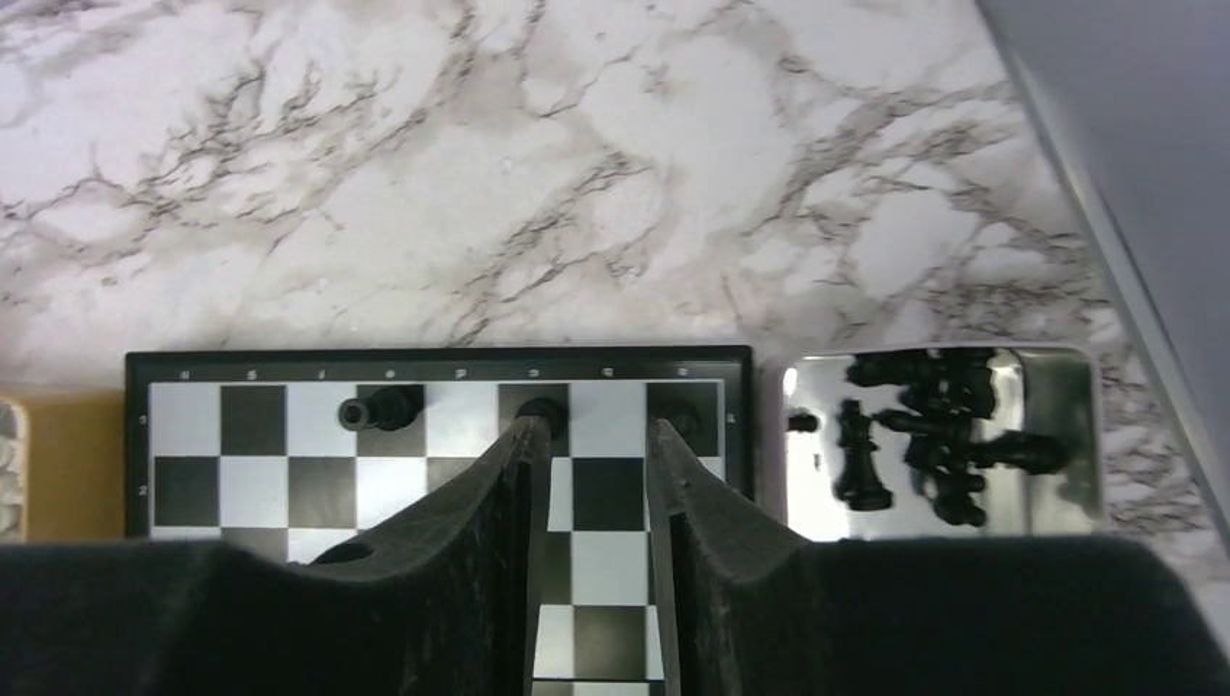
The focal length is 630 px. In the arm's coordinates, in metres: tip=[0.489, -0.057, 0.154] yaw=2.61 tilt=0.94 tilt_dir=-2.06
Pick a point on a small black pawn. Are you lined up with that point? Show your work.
Small black pawn: pixel (386, 412)
Spot straight below the gripper: (625, 414)
Error right in the image ≈ -0.097 m
Error up in the image ≈ 0.002 m
Image right, in the arm's axes = (cos(yaw), sin(yaw)) = (cos(2.61), sin(2.61)) = (-0.862, 0.507)
Image up, in the arm's axes = (-sin(yaw), cos(yaw)) = (-0.507, -0.862)
Move = error right × image right + error up × image up = -0.097 × (-0.862, 0.507) + 0.002 × (-0.507, -0.862) = (0.083, -0.051) m
New position = tip + move = (0.489, -0.057) + (0.083, -0.051) = (0.572, -0.108) m
Length of the move = √(0.083² + (-0.051)²) = 0.097 m
Lined up (within 0.02 m)? 0.097 ≥ 0.02, so no
